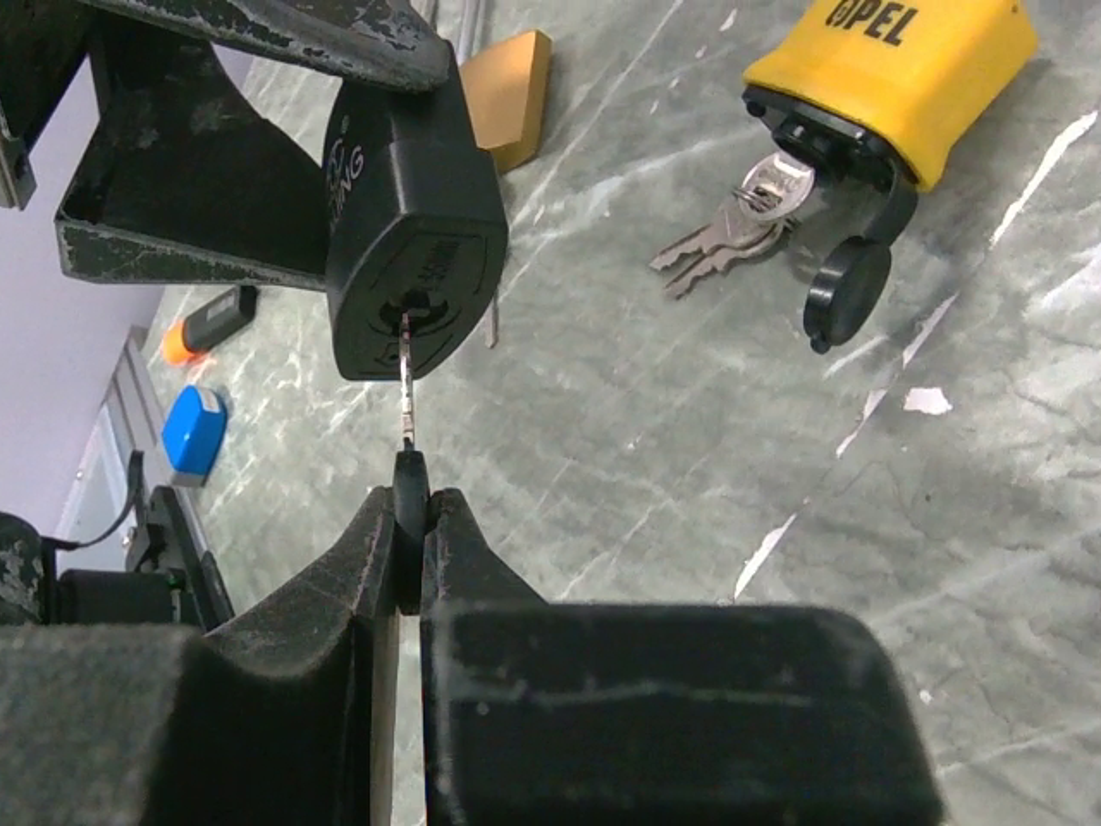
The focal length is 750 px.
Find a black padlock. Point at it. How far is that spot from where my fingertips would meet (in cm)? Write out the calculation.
Where the fingertips would meet: at (423, 503), depth ≈ 14.9 cm
Black padlock: at (415, 205), depth ≈ 12.5 cm
Ahead = object depth - fingertip depth = 12.5 - 14.9 = -2.4 cm
Right of the fingertips ≈ 0.0 cm
Down from the fingertips ≈ -5.3 cm
Straight-line distance = sqrt(ahead^2 + right^2 + down^2) = sqrt((-2.4)^2 + 0.0^2 + (-5.3)^2) = 5.8 cm
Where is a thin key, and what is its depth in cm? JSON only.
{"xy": [735, 231], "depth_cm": 19.9}
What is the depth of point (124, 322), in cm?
61.9
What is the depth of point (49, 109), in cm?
17.0
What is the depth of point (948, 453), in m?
0.154
